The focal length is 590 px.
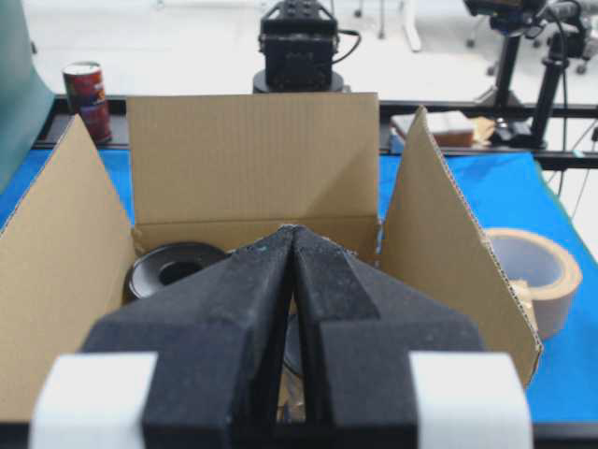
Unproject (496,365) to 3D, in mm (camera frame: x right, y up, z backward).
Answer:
(24, -17, -69)

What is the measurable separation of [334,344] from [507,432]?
2.1 cm

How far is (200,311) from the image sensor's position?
8.2cm

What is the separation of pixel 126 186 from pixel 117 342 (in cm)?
62.6

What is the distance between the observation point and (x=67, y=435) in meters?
0.063

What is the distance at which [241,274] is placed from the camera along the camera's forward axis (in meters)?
0.105

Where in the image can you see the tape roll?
(534, 271)

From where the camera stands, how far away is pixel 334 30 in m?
0.641

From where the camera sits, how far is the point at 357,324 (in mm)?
76

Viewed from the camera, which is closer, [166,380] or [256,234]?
[166,380]

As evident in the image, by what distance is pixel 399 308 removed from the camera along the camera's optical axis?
85mm

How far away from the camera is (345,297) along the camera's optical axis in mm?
91

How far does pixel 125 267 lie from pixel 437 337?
42.3cm

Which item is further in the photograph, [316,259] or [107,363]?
[316,259]

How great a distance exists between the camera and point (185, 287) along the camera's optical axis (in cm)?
9.6

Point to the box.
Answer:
[253,159]

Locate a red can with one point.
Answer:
(87,98)

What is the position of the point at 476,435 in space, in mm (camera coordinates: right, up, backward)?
(20, -23, -63)
